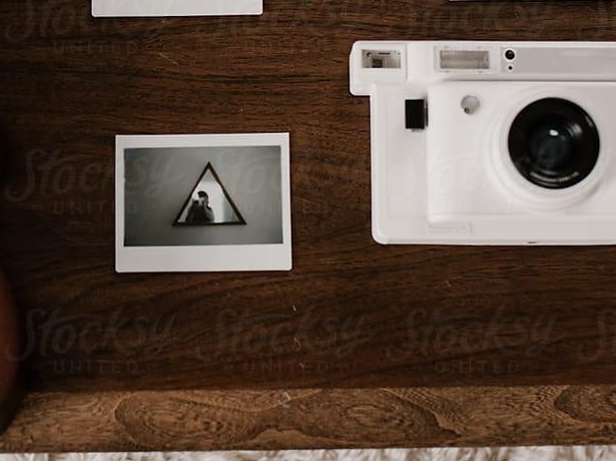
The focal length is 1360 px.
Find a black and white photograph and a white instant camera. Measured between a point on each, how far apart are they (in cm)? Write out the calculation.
Black and white photograph: at (203, 202), depth ≈ 85.8 cm
White instant camera: at (517, 141), depth ≈ 80.8 cm
Difference across the image ≈ 19.2 cm
Depth difference = 85.8 - 80.8 = 5.0 cm
Straight-line distance = sqrt(difference across the image^2 + depth difference^2) = sqrt(19.2^2 + 5.0^2) = 19.8 cm
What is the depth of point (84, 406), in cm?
83.6
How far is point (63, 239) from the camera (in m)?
0.86
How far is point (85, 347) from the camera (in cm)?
84.5
